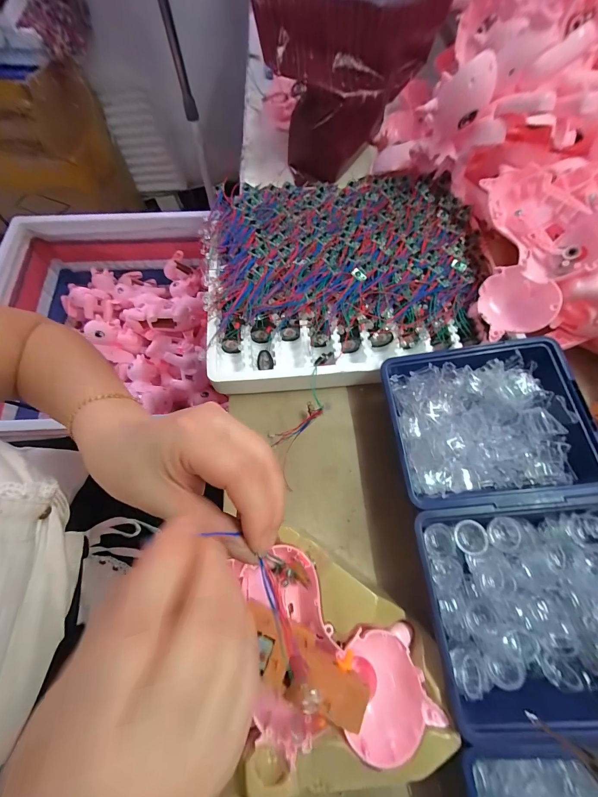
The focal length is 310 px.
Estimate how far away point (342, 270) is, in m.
0.353
